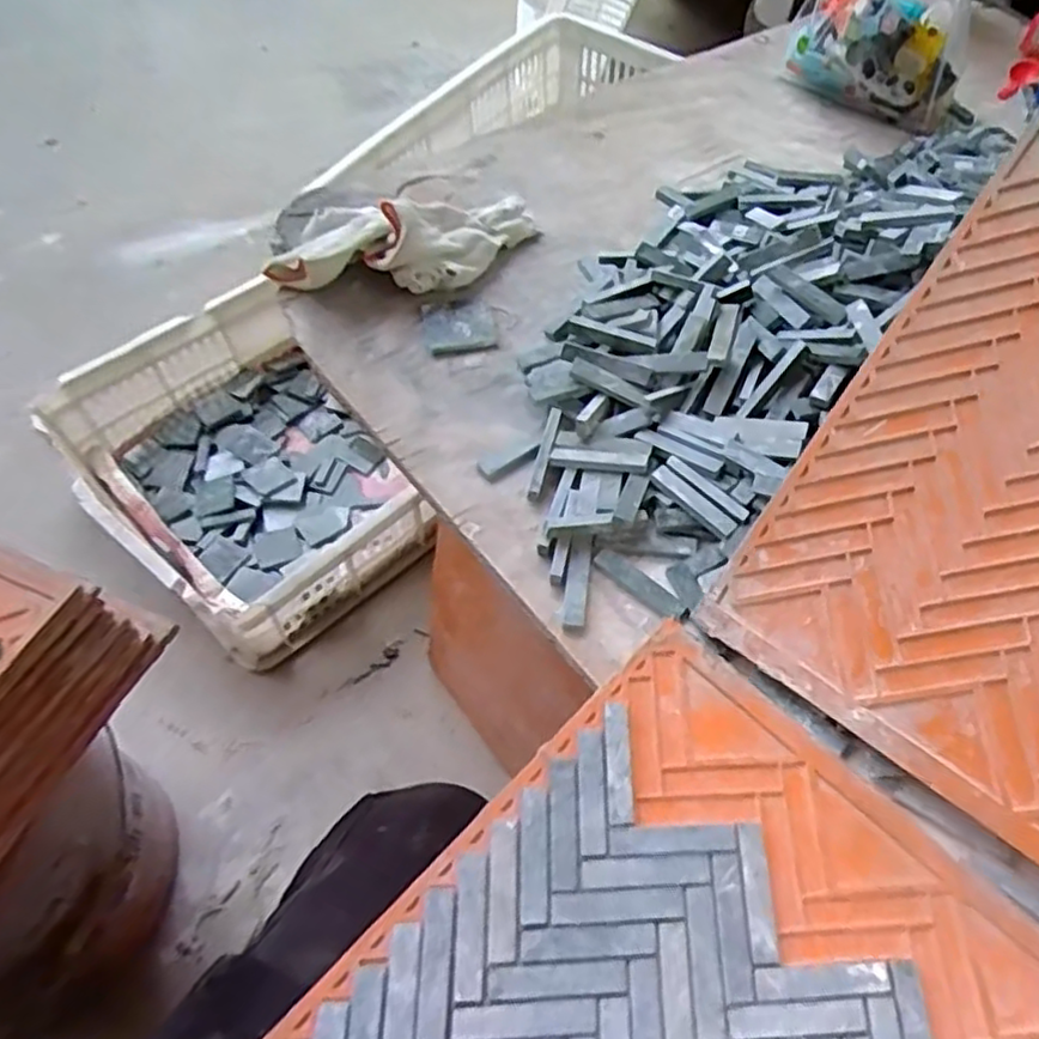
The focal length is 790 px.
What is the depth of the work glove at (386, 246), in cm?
54.6
